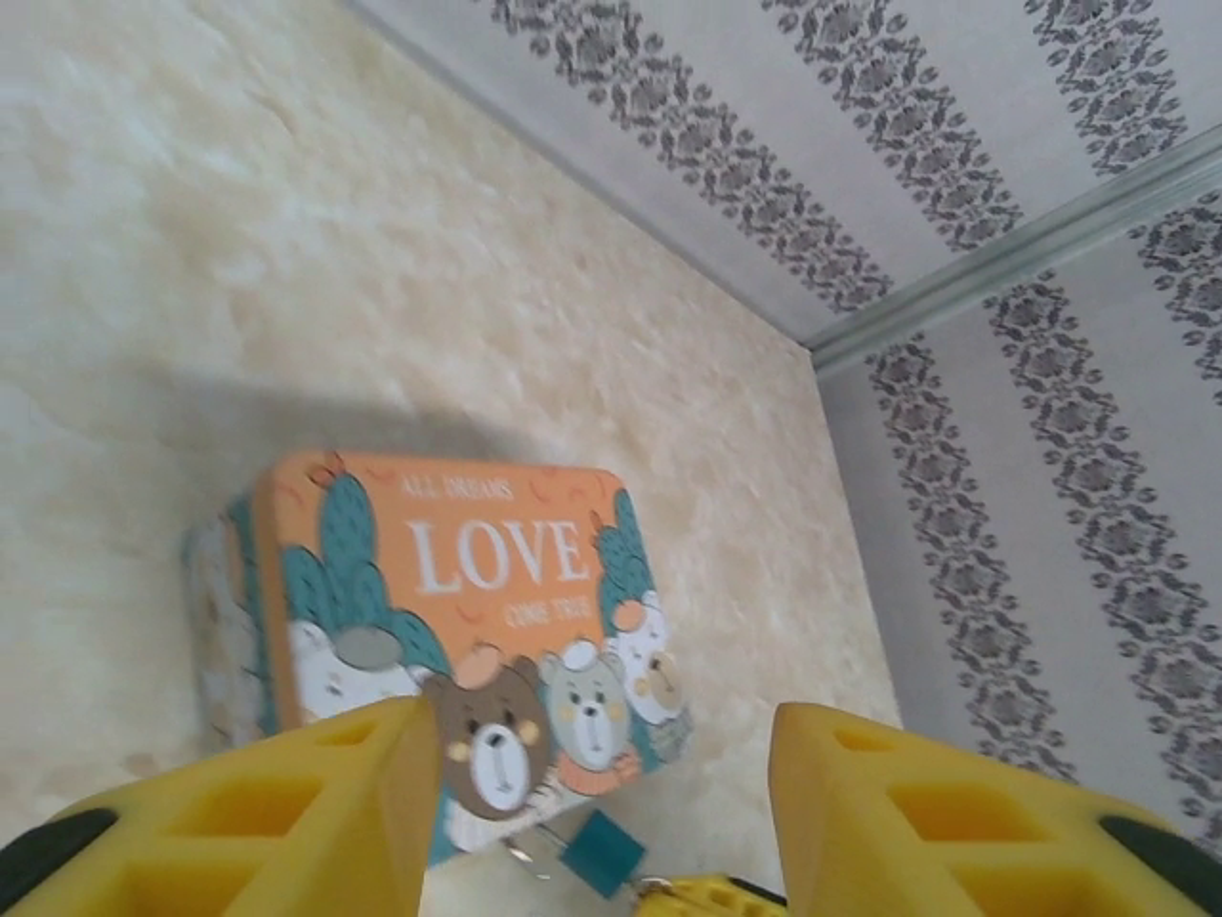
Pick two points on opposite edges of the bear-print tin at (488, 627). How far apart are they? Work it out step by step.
True size ≈ 18.1 cm
Edges: (203, 699), (653, 587)
Size in the image = √((653 - 203)² + (699 - 587)²) = 464 px
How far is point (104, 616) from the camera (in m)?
0.240
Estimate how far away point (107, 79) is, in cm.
31.3
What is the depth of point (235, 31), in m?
0.375
